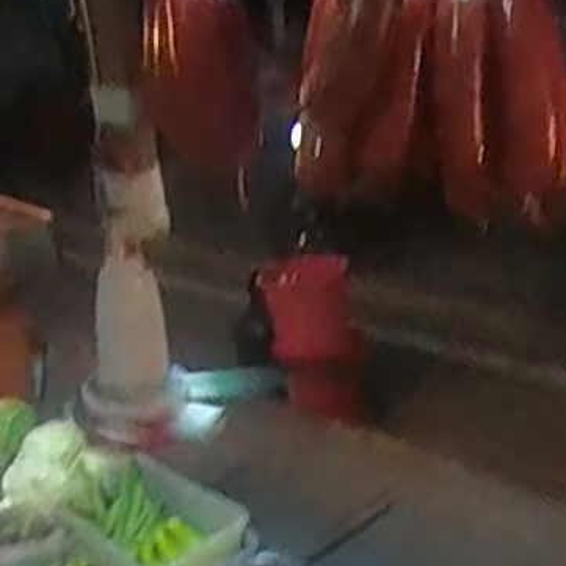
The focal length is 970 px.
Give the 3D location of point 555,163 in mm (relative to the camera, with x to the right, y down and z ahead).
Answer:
(126, -55, 449)

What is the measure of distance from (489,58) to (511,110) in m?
0.025

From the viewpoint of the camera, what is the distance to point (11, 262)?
2.148 metres

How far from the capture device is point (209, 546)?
1154 mm

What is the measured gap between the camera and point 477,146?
1.462ft

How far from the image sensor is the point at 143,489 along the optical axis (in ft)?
4.271

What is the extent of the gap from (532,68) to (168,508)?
3.313 feet

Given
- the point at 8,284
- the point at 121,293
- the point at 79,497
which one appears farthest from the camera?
the point at 8,284

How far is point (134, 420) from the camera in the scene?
2.422ft

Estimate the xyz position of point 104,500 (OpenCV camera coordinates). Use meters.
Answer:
(-0.231, 0.282, 1.255)

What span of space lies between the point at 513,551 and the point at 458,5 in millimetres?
2122

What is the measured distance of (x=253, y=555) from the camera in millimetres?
1142

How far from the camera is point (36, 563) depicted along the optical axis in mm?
1133

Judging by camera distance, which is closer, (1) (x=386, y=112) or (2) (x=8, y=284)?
(1) (x=386, y=112)

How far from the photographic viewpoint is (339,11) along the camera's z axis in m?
0.431

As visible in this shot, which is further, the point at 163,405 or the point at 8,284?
the point at 8,284

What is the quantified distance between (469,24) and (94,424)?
1.411 ft

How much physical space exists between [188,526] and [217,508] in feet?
0.348

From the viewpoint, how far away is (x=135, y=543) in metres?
1.259

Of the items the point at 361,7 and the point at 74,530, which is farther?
the point at 74,530

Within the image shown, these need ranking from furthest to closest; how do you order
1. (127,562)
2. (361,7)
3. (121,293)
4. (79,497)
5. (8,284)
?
1. (8,284)
2. (79,497)
3. (127,562)
4. (121,293)
5. (361,7)

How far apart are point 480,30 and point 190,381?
41.4 cm

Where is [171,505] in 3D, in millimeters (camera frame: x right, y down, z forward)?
(-153, 305, 1325)
